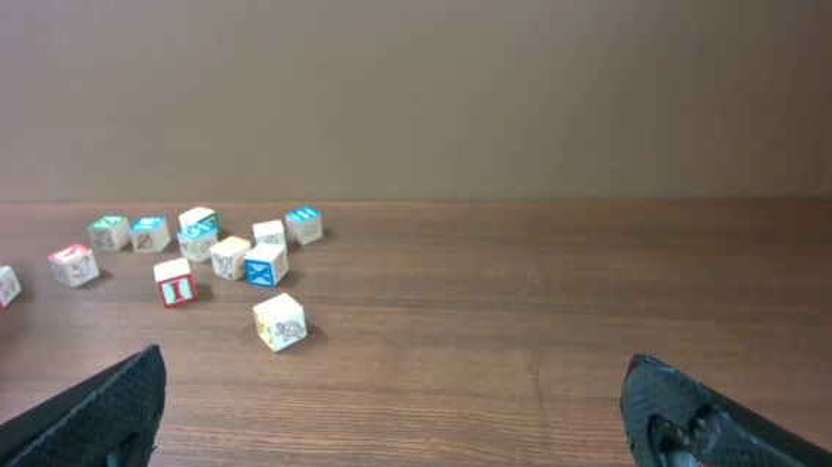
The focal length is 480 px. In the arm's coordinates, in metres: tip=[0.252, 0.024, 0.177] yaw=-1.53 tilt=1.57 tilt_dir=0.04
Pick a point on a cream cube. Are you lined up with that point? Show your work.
Cream cube: at (227, 253)
Spot straight below the gripper: below the picture
Offset right in the picture ≈ -0.170 m
Offset up in the picture ≈ 0.330 m
Picture right, in the arm's axes = (cos(yaw), sin(yaw)) = (cos(-1.53), sin(-1.53)) = (0.041, -0.999)
Picture up, in the arm's axes = (-sin(yaw), cos(yaw)) = (0.999, 0.041)
Move = offset right * picture right + offset up * picture up = -0.170 * (0.041, -0.999) + 0.330 * (0.999, 0.041) = (0.323, 0.183) m
Target = tip + move = (0.252, 0.024) + (0.323, 0.183) = (0.575, 0.207) m
Length of the move = sqrt(0.323^2 + 0.183^2) = 0.371 m
Lined up (within 0.02 m)? 0.371 >= 0.02, so no
